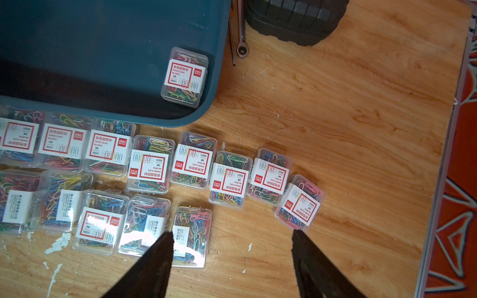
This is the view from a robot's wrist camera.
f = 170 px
(1) The small wrench at pixel 242,49 is the target. How far do I shift sideways and vertically to align? Use a full sentence.
Solution: To face the small wrench at pixel 242,49 head-on, the hand should translate 12 millimetres to the right and 97 millimetres up.
(2) What's the approach-axis offset to the small wrench at pixel 242,49 from the fingertips? Use a full sentence.
Solution: The along-axis distance from the fingertips to the small wrench at pixel 242,49 works out to 241 millimetres.
